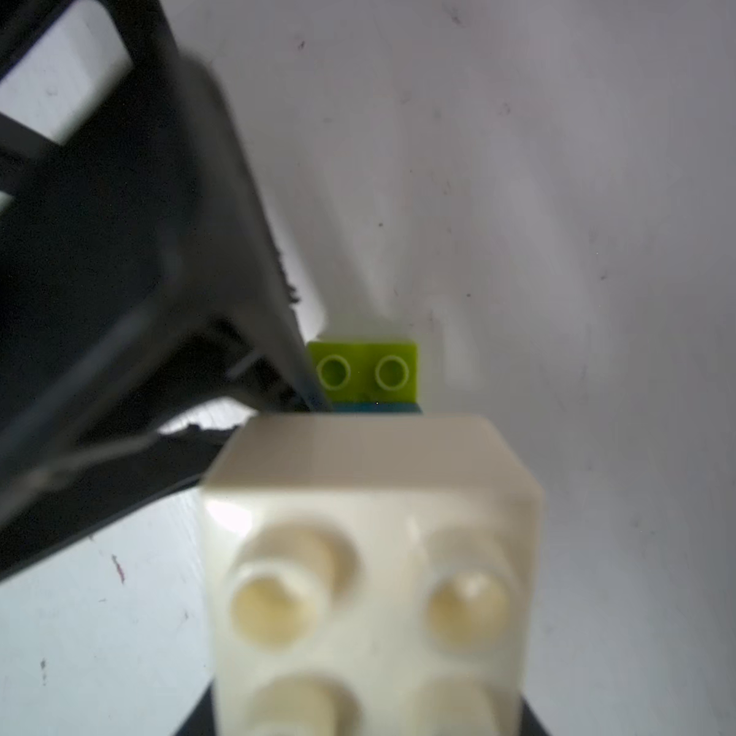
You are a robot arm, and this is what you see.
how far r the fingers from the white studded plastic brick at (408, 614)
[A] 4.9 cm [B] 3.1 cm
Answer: A
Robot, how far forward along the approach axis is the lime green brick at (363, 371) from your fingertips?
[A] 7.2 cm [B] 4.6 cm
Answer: B
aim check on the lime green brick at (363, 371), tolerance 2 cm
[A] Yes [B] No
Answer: B
